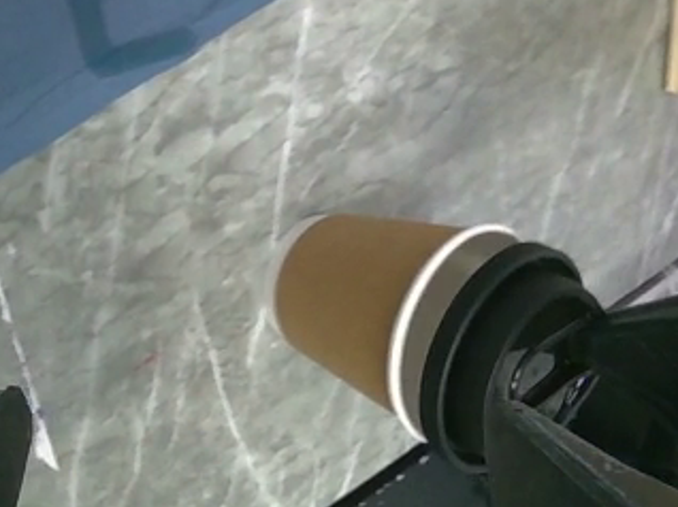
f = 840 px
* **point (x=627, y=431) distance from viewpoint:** 297 mm.
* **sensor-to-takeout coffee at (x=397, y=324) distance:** 298 mm.
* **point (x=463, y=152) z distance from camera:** 446 mm.
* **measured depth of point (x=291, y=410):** 397 mm.
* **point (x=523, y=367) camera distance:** 298 mm.
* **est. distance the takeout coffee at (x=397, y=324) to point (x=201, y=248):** 91 mm.
